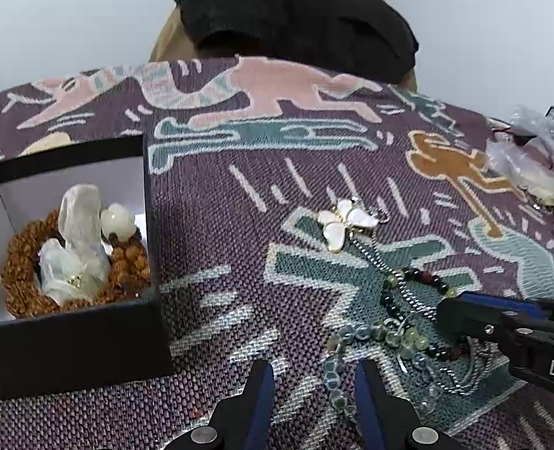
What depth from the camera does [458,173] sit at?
0.35 metres

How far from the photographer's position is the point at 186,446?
67mm

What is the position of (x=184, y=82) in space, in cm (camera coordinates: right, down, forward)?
(-11.4, -17.4, 38.5)

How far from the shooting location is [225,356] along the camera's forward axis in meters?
0.16

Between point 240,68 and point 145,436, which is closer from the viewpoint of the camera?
point 145,436

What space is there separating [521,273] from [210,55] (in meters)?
0.55

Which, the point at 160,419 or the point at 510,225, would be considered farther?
the point at 510,225

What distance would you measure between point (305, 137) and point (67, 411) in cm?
29.6

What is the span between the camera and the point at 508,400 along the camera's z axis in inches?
5.99

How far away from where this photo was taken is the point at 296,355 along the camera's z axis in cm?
16.3

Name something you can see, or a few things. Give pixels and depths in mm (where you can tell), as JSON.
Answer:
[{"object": "brown wooden-bead bracelet", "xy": [22, 276]}, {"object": "white-and-gold butterfly pendant", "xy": [346, 223], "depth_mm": 229}]

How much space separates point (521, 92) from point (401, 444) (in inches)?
43.94

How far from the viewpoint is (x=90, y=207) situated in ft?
0.48

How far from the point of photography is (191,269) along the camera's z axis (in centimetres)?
19.3

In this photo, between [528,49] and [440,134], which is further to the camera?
[528,49]

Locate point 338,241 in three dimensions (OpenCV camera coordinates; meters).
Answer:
(0.040, 0.011, 0.223)

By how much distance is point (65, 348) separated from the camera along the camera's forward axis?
4.16 inches

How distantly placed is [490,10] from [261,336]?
1.26 meters
